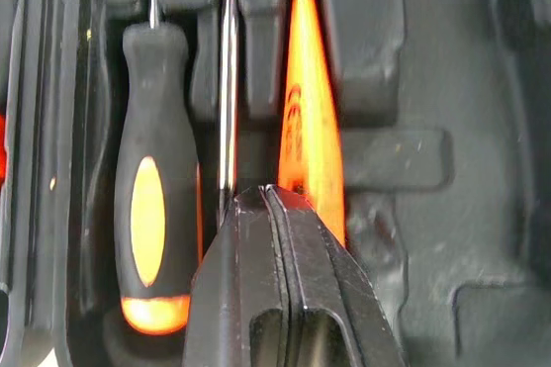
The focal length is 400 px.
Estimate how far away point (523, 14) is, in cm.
10.3
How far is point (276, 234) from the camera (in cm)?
7.4
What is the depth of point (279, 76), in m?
0.108
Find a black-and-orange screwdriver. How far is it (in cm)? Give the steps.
Location: (153, 208)
Edges: (121, 139), (193, 136)
Size in pixels = sqrt((193 - 121)**2 + (139 - 136)**2) = 72 px
Physical size ~ 1.9 cm
Depth = focal length * physical size / size in pixels = 400 * 1.9 / 72 = 10.6 cm
